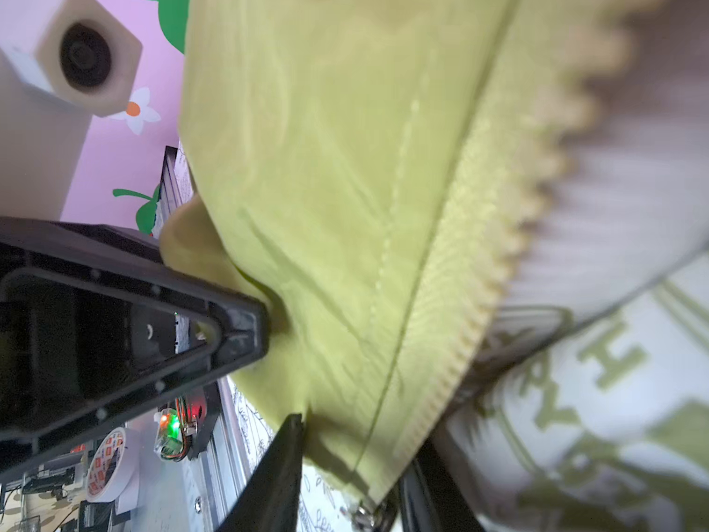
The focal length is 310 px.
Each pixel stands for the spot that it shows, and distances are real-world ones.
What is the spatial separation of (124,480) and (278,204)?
576mm

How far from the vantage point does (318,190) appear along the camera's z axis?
0.206ft

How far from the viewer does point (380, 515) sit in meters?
0.10

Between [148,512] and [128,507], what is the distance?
0.360ft

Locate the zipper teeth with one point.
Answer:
(513, 251)

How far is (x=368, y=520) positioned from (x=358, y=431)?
48 mm

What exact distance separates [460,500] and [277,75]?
0.09 meters

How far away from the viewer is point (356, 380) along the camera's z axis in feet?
0.25

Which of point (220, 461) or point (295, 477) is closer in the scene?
point (295, 477)

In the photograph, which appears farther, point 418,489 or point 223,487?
point 223,487

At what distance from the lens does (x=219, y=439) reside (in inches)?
9.11

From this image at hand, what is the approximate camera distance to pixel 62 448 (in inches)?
3.55

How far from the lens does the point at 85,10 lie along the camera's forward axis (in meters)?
0.08

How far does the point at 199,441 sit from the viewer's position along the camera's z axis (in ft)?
0.79

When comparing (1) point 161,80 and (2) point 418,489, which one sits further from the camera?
(1) point 161,80

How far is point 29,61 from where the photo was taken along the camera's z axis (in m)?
0.08

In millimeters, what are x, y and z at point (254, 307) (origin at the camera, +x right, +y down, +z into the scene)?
(-30, 11, 94)

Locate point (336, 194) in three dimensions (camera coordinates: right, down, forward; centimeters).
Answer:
(-0.3, -1.3, 6.0)
